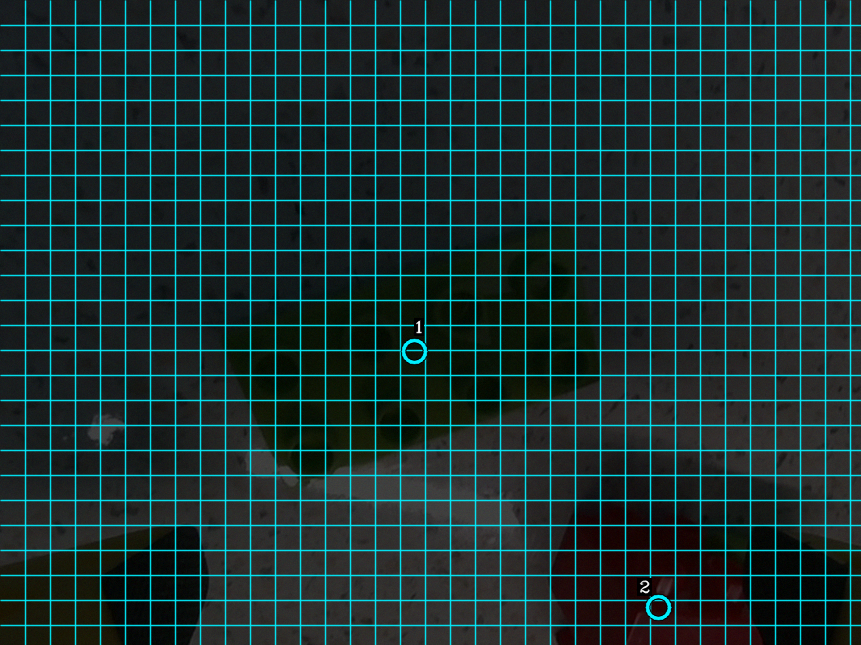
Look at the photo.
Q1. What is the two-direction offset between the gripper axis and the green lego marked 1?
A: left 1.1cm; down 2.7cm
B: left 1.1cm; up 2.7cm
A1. B

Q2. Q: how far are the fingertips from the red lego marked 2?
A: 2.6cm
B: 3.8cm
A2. B

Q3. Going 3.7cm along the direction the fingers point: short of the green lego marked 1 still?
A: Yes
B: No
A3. B

